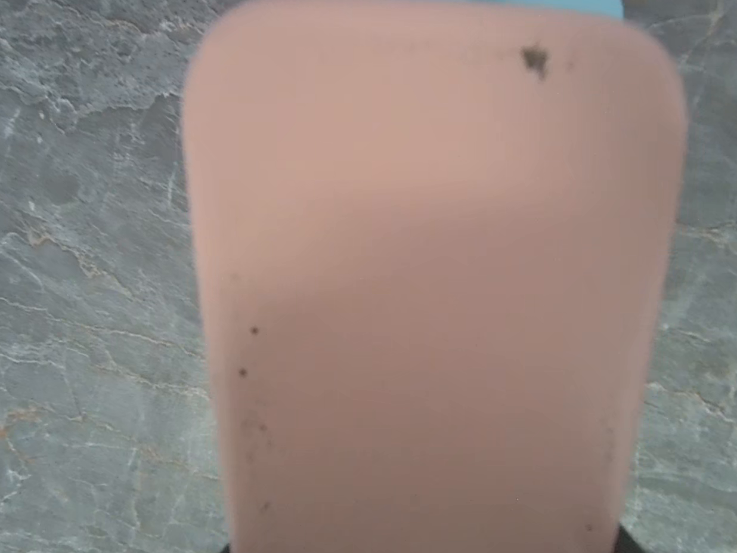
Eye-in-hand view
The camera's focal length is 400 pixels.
The distance from the camera to the spot at pixel column 65, row 89 is 0.162 m.
The distance from the camera to the spot at pixel column 684, row 357 is 0.128 m.
The distance from the camera to the spot at pixel column 298, row 535 is 0.060 m.
The distance from the camera to the spot at pixel column 30, row 29 is 0.162 m.
The distance from the camera to the spot at pixel column 19, row 483 is 0.189 m.
The distance from the camera to the spot at pixel column 725, row 150 is 0.119 m.
The distance separating the spot at pixel column 725, row 150 and the spot at pixel column 19, row 483 is roughly 0.301 m.
The distance from the camera to the spot at pixel column 121, row 222 is 0.164 m.
